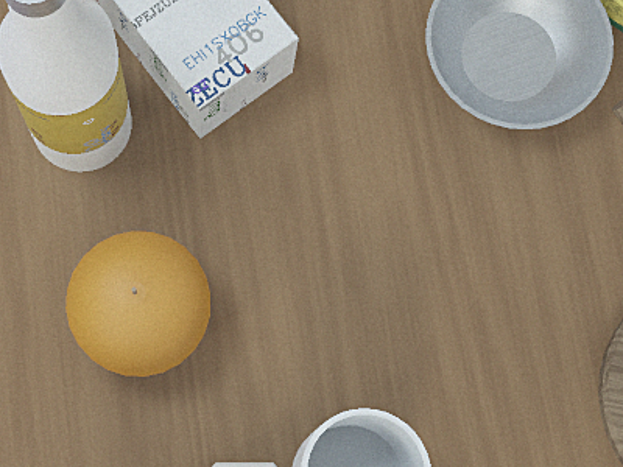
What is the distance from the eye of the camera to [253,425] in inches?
29.93

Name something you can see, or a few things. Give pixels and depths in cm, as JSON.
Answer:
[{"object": "bottle", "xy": [61, 61], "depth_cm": 62.4}, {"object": "bowl", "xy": [519, 41], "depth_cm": 81.5}]

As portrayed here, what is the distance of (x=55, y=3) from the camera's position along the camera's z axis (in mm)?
571

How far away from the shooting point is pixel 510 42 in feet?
2.673

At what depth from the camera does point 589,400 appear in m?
0.777

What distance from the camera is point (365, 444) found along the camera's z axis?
29.88 inches

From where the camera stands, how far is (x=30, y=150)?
0.784 meters
